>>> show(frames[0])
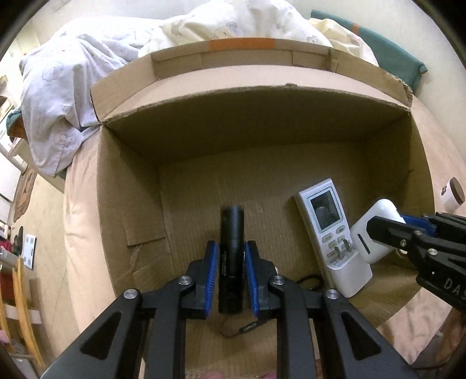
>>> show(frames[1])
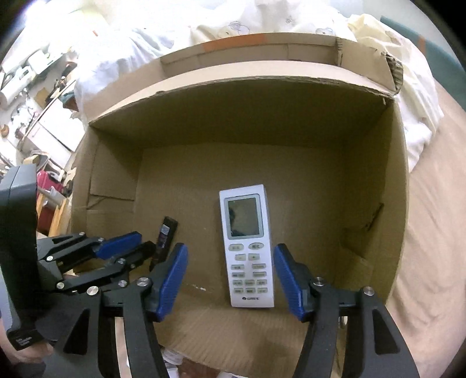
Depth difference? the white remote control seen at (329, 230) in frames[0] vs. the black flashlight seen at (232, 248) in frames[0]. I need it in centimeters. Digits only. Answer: 5.0
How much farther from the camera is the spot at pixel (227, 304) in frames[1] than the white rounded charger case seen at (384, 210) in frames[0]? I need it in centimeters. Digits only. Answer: 6.6
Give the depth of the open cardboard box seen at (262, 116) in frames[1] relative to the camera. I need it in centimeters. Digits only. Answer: 12.4
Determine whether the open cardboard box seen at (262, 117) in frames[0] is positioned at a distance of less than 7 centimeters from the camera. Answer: Nope
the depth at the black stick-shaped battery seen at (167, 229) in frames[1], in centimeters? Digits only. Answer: 20.2
